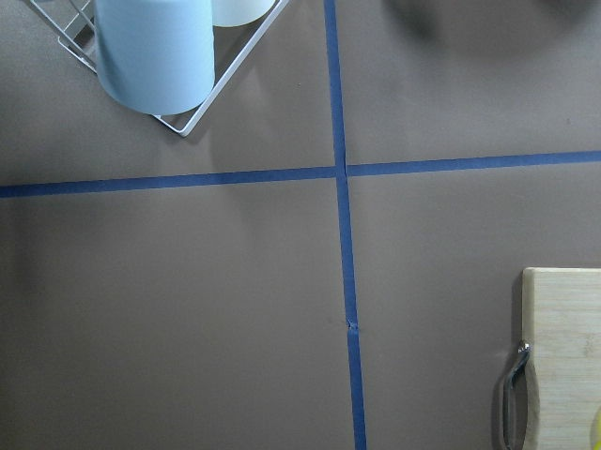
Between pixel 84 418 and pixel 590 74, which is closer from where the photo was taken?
pixel 84 418

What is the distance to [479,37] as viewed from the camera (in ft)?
1.256

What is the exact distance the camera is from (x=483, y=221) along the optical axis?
0.376 m

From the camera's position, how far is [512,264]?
1.230 feet

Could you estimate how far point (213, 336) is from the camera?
0.364 m

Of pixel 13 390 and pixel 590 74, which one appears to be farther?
pixel 590 74

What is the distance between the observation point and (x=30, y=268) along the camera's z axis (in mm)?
360

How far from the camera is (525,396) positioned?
0.368 m

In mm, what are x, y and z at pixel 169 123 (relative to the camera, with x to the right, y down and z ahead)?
(-111, -88, 368)

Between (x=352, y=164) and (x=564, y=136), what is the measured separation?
189mm

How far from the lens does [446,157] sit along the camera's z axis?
37.7 cm

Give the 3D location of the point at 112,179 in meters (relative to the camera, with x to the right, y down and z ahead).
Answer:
(-0.158, -0.040, 0.366)

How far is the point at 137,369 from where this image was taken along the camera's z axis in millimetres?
360

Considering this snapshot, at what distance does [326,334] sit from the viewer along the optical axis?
0.367m

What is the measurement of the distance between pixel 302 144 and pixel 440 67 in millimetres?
139

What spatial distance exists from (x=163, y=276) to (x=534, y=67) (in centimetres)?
36.9

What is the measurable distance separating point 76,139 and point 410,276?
30.5 centimetres

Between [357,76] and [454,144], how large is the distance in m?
0.102

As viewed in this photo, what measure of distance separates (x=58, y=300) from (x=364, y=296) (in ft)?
0.834

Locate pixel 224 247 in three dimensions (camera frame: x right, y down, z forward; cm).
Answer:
(-6.4, 1.6, 36.7)

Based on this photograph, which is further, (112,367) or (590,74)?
(590,74)
